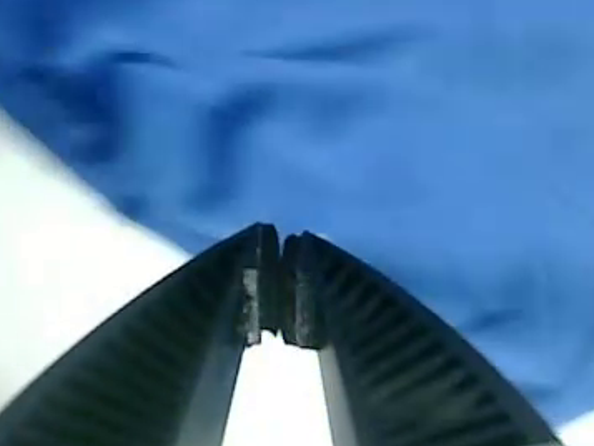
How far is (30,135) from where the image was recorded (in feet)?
0.640

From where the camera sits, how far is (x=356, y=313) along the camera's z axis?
0.113 meters

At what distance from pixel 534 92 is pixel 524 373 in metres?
0.090

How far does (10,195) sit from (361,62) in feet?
0.331

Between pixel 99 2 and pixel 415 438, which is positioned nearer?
pixel 415 438

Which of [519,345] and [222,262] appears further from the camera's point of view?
[519,345]

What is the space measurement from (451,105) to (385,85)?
18 millimetres

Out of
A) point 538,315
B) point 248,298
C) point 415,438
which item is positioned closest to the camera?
point 415,438

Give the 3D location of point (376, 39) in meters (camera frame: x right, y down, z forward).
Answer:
(0.019, -0.044, 0.177)

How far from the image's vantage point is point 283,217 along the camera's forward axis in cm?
20.3

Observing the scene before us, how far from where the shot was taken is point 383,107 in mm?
186

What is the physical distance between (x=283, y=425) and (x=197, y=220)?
80 mm

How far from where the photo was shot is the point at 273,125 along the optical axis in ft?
0.621

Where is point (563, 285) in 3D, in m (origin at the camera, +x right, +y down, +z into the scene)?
(0.075, 0.017, 0.211)

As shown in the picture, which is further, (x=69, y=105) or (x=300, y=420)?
(x=300, y=420)

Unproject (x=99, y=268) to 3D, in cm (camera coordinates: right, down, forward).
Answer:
(-5.6, 1.3, 21.7)

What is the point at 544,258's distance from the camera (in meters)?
0.207

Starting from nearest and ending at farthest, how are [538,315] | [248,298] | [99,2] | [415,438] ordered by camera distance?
[415,438]
[248,298]
[99,2]
[538,315]

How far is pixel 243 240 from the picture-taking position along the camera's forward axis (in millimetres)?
132

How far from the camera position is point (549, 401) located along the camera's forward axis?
23.2 cm

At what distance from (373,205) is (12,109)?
96mm

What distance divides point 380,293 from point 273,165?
0.085 meters

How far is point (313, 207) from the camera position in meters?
0.201
